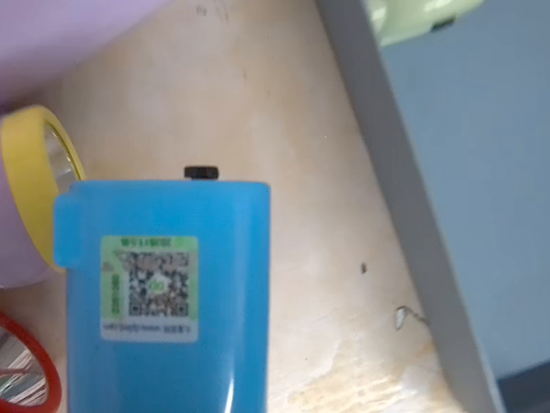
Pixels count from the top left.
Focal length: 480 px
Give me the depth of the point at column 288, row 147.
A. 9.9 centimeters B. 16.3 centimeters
B.
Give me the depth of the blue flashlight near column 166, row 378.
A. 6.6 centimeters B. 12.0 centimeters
A.
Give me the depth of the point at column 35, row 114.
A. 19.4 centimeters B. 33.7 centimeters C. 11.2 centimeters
C.
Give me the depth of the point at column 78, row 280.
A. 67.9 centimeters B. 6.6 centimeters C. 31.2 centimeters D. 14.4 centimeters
B.
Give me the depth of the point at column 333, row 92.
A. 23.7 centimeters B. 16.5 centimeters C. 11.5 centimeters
B.
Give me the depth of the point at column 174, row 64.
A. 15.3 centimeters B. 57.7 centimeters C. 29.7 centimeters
A.
